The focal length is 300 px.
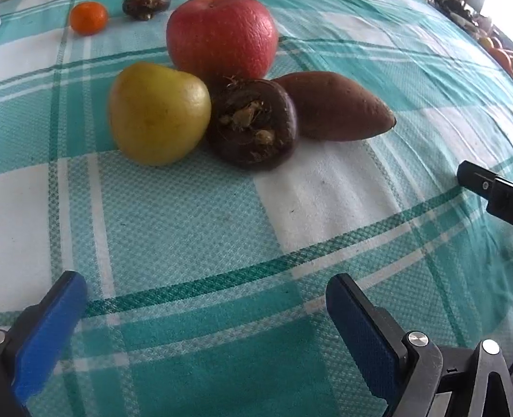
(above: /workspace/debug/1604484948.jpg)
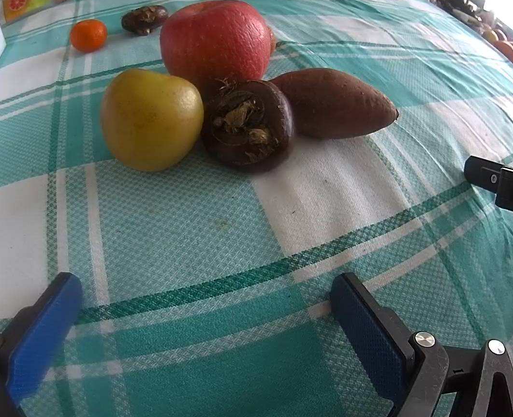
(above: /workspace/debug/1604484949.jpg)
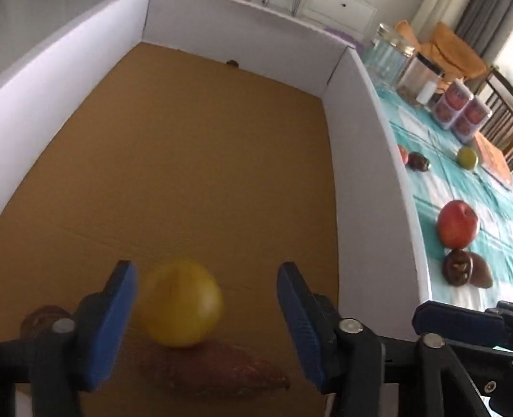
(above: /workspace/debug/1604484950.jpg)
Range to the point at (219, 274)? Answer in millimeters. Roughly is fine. 219 mm
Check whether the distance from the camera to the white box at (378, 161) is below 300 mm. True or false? True
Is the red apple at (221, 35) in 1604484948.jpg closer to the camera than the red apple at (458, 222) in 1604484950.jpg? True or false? True
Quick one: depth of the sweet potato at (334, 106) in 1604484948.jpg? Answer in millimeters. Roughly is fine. 146 mm
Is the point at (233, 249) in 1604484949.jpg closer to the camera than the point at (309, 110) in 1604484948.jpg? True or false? True
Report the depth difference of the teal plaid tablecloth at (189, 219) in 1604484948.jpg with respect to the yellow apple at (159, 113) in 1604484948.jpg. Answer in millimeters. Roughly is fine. 21 mm
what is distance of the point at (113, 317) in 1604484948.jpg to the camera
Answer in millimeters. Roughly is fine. 101 mm
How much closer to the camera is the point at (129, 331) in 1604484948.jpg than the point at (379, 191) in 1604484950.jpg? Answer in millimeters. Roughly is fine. 127 mm
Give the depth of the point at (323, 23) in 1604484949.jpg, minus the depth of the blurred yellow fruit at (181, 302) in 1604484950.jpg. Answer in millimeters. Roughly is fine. 149 mm
